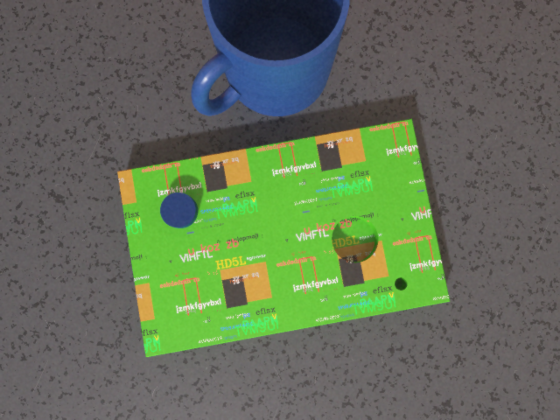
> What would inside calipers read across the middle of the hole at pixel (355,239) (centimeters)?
3cm
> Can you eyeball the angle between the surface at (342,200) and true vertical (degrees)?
90 degrees
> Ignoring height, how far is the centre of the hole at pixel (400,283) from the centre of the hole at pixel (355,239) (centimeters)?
4cm
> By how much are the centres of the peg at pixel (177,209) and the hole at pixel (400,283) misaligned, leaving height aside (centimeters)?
15cm
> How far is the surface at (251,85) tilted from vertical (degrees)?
0 degrees
